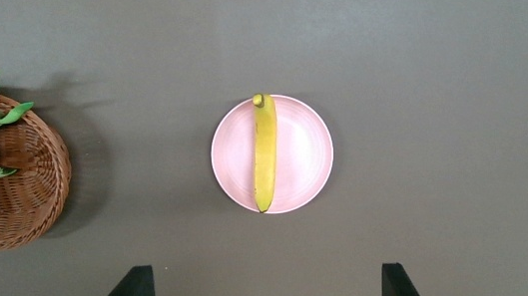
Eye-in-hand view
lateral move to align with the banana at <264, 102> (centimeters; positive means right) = -3
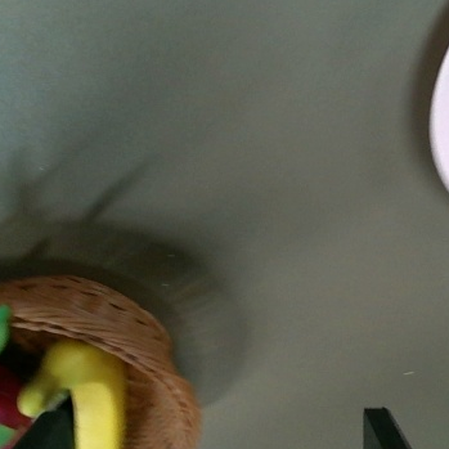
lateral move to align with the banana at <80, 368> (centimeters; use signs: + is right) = -10
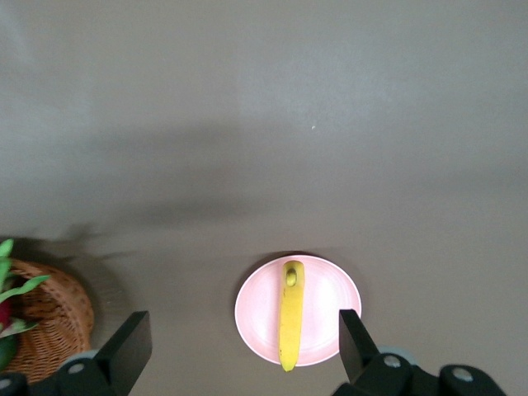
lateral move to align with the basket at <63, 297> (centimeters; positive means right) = -27
